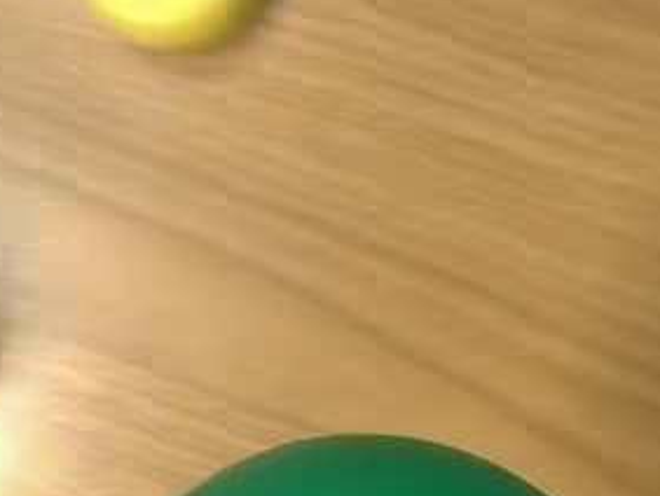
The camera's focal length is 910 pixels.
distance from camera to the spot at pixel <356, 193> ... 259 millimetres.
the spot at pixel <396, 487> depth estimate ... 81 millimetres.
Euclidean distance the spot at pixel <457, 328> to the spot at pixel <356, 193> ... 48 millimetres.
